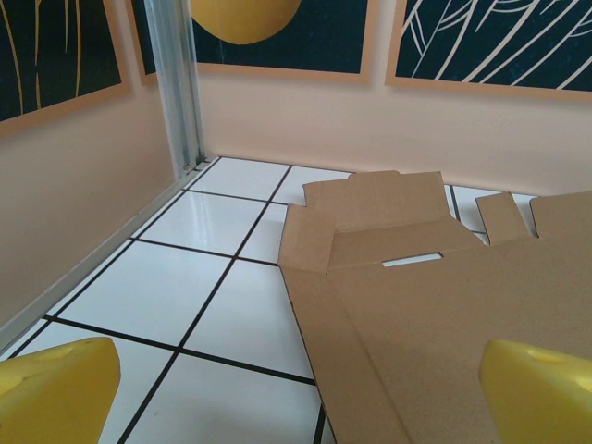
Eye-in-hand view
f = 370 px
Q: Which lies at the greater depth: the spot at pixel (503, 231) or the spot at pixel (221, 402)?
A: spot at pixel (503, 231)
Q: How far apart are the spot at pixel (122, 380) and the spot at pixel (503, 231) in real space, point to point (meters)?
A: 0.339
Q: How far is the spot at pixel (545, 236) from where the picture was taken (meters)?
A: 0.352
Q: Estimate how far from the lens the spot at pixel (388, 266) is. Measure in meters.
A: 0.314
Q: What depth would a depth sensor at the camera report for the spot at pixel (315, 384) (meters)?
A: 0.210
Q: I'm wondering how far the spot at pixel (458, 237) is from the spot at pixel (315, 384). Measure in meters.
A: 0.217
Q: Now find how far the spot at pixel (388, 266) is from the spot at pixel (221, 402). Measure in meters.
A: 0.174
